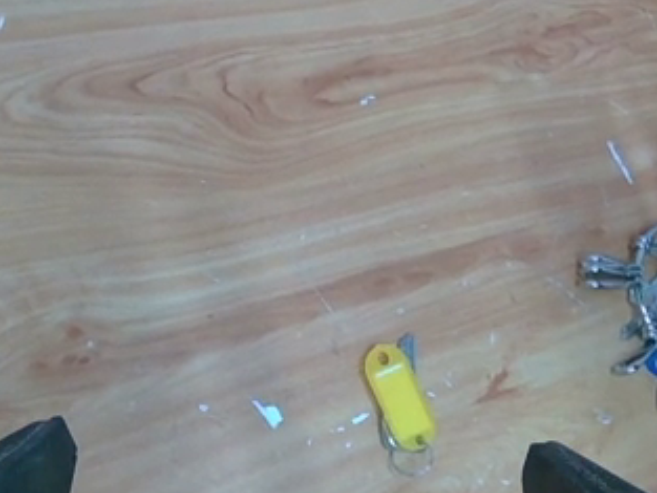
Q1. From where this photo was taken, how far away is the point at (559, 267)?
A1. Around 426 millimeters

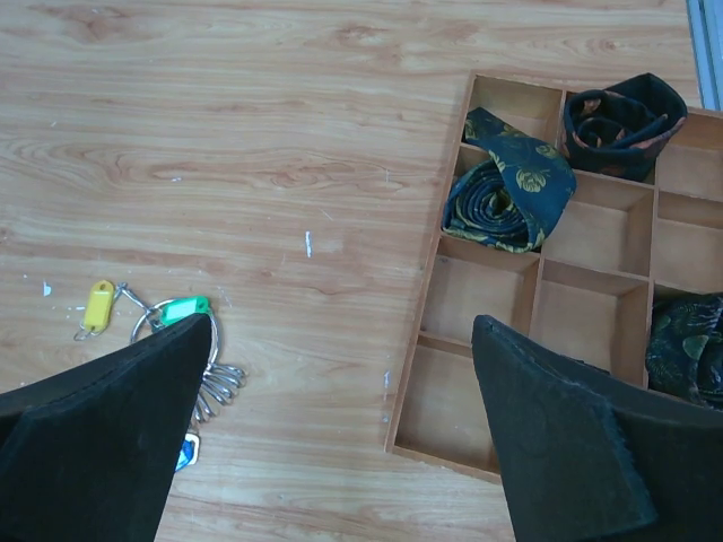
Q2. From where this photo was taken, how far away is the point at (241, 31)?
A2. Around 505 millimeters

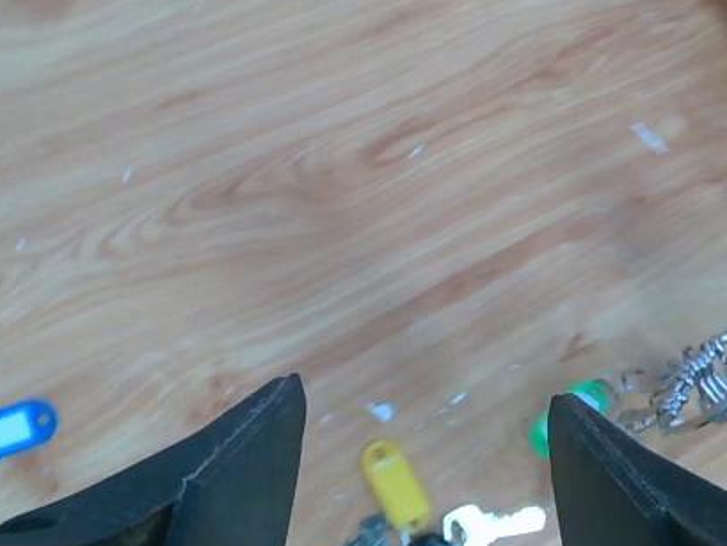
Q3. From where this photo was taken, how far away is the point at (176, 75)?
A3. Around 429 millimeters

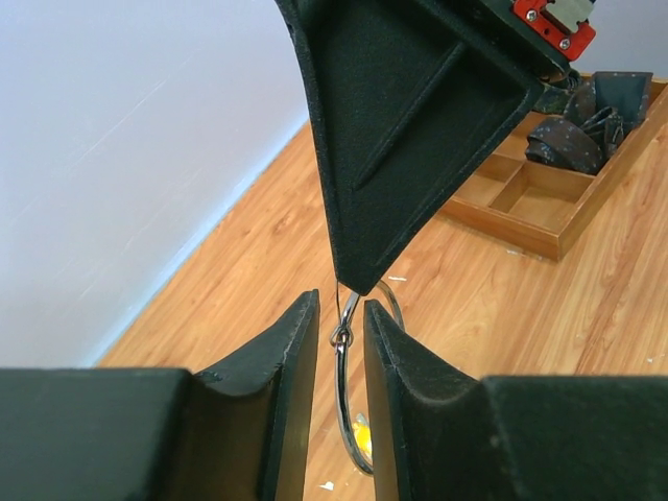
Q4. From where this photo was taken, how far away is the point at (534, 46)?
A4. Around 92 millimeters

